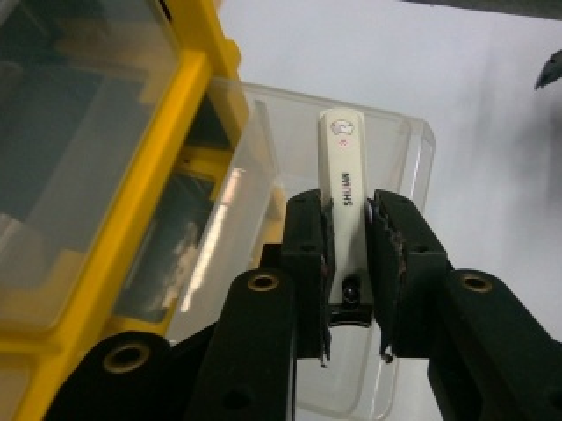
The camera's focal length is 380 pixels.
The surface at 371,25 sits 44 centimetres from the camera.
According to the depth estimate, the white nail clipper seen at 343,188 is 9 centimetres from the camera.
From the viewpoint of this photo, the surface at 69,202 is 12 centimetres away.
